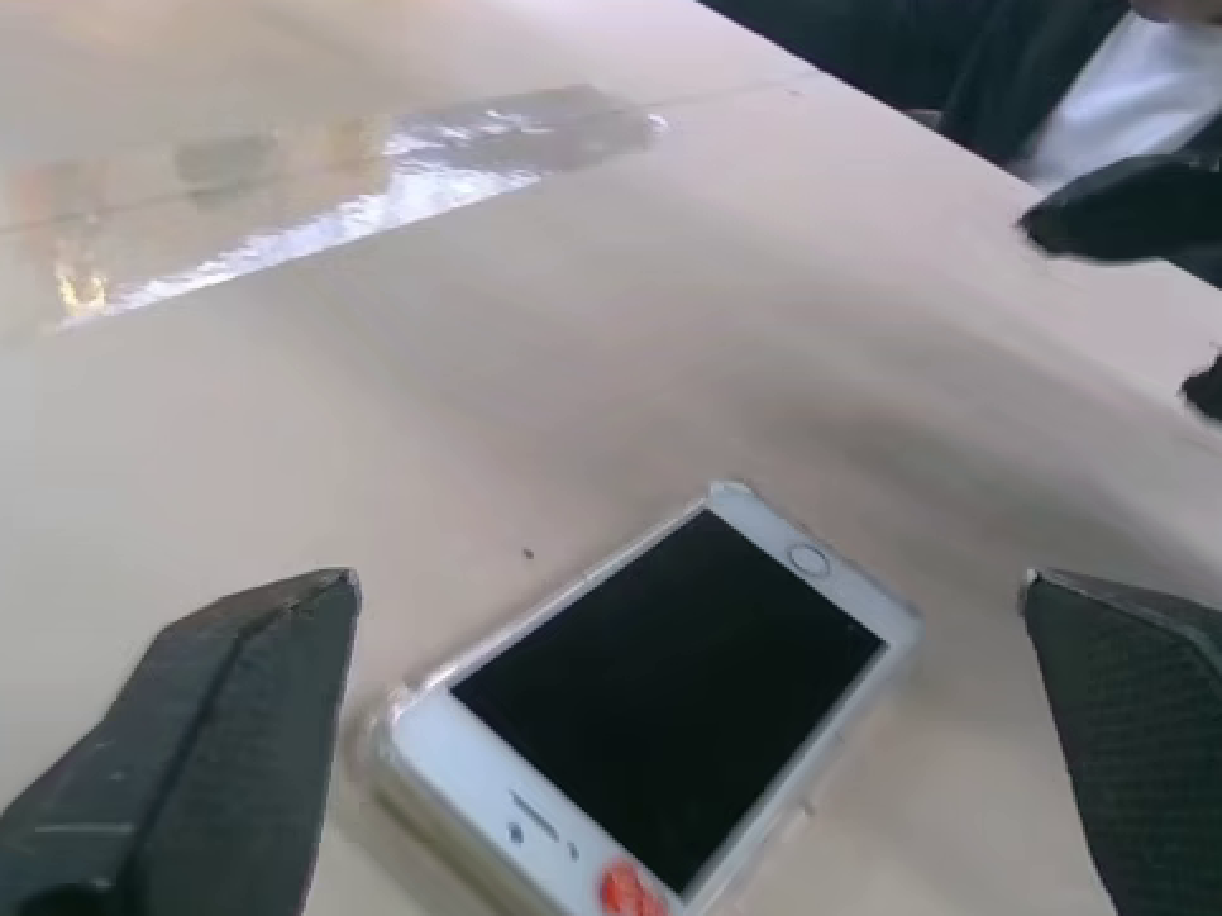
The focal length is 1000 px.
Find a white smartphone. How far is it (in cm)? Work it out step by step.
Position in the image: (616, 750)
Edges: (522, 620), (789, 821)
Apparent size = √((789 - 522)² + (821 - 620)²) = 334 px
Real size ≈ 5.7 cm
Depth = focal length · real size / apparent size = 1000 · 5.7 / 334 = 17.1 cm
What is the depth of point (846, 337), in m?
0.319
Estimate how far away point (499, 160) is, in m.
0.329
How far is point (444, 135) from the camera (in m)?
0.330
